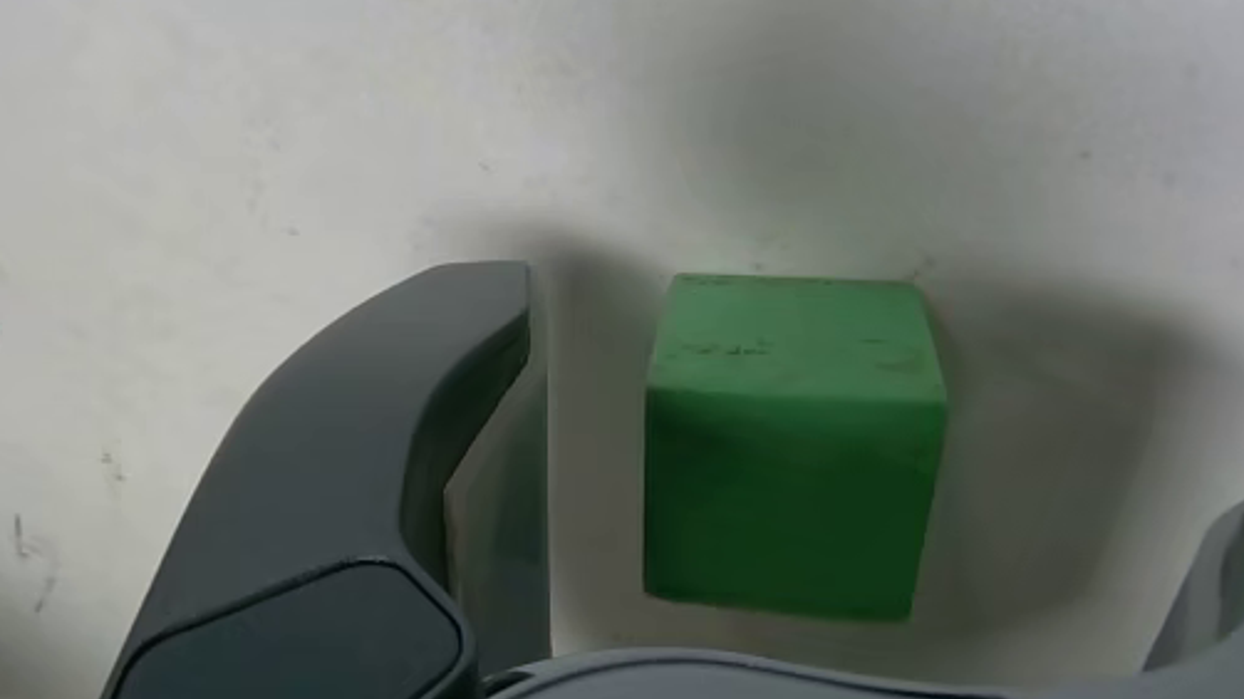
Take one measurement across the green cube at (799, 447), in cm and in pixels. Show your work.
Real span: about 3.5 cm
Opposite edges: (645, 440), (940, 454)
Span in the image = sqrt((940 - 645)^2 + (454 - 440)^2) = 295 px
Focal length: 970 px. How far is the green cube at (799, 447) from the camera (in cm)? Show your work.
Distance = focal length * real span / span in the image = 970 * 3.5 / 295 = 11.5 cm
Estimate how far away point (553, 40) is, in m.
0.152
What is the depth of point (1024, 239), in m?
0.151
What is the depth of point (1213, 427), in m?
0.159
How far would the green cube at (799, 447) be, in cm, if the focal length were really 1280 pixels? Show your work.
Distance = focal length * real span / span in the image = 1280 * 3.5 / 295 = 15.2 cm
